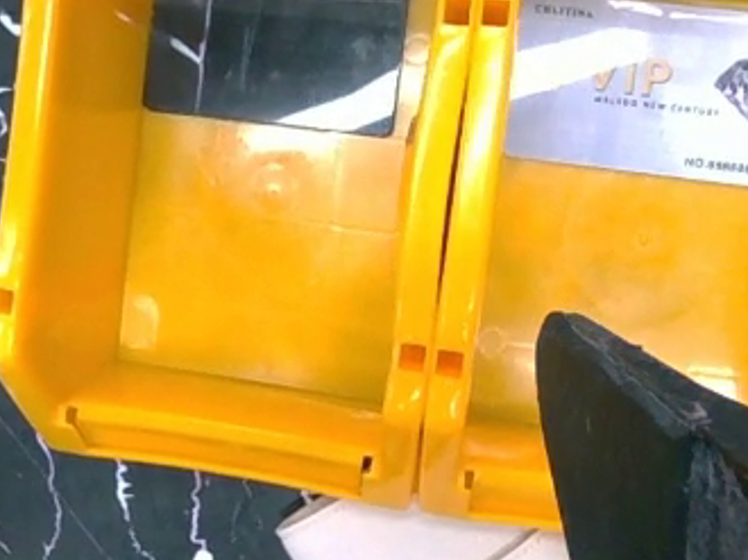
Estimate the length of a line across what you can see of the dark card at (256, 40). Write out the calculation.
True size ≈ 8.5 cm
Edges: (153, 29), (403, 56)
Size in pixels = sqrt((403 - 153)^2 + (56 - 29)^2) = 251 px
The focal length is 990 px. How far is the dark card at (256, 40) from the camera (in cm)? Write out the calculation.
Depth = focal length * true size / size in pixels = 990 * 8.5 / 251 = 33.5 cm
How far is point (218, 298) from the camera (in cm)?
33.7
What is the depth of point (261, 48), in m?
0.33
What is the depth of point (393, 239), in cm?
32.7
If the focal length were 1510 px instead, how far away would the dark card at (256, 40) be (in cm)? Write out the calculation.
Depth = focal length * true size / size in pixels = 1510 * 8.5 / 251 = 51.1 cm
